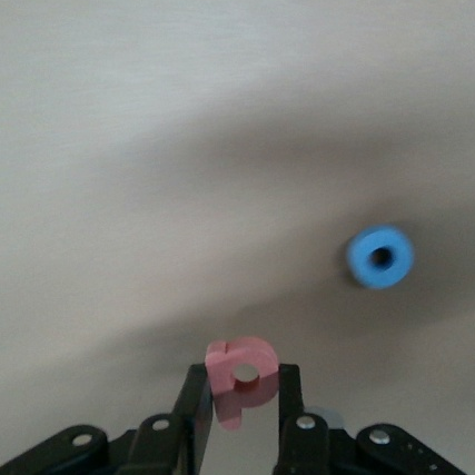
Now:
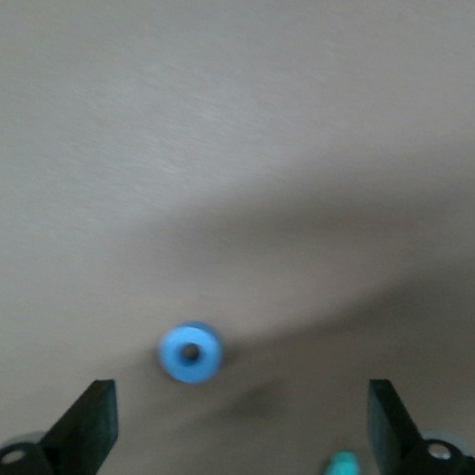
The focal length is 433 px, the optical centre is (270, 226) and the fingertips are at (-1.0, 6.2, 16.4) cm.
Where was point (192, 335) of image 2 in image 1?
[381, 240]
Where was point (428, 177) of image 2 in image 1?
out of view
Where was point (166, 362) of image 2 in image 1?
[356, 267]
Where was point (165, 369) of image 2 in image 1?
[355, 277]
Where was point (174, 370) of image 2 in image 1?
[364, 277]
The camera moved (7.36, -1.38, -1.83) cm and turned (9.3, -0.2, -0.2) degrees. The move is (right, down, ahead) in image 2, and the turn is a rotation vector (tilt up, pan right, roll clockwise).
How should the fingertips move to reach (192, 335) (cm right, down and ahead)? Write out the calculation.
Same point in image 1: (381, 240)
Lens distortion: small
Without the rotation = (381, 240) rotated by (-9.3, 0.2, 0.2) degrees = (385, 312)
Parallax in x = 385 − 192 = 193 px
Pixels from centre = 385 − 270 = 115 px
Depth = (focal length × move right − pixels from centre × move ahead) ÷ parallax = (433 × 7.36 − 115 × (-1.83)) ÷ 193 = (3186.88 − (-210.45)) ÷ 193 = 3397.33 ÷ 193 = 17.6 cm
Right of the camera = (x − centre x) × depth ÷ focal length = (192 − 270) × 17.6 ÷ 433 = -3.2 cm
Down from the camera = (y − centre y) × depth ÷ focal length = (335 − 226) × 17.6 ÷ 433 = 4.4 cm
Offset = (right, down, depth) − fingertips = (-3.2, 4.4, 17.6) − (-1.0, 6.2, 16.4) = (-2.2, -1.8, 1.2) cm
Between the fingers? maybe
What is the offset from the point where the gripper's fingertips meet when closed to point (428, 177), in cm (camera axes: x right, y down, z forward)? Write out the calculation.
Same point in image 1: out of view, so can't triangulate
Estimated depth ≈ 18.4 cm
Right of the camera = (x − centre x) × depth ÷ focal length = (428 − 270) × 18.4 ÷ 433 = 6.7 cm
Down from the camera = (y − centre y) × depth ÷ focal length = (177 − 226) × 18.4 ÷ 433 = -2.1 cm
Offset = (right, down, depth) − fingertips = (6.7, -2.1, 18.4) − (-1.0, 6.2, 16.4) = (7.7, -8.3, 2.0) cm
Between the fingers? no
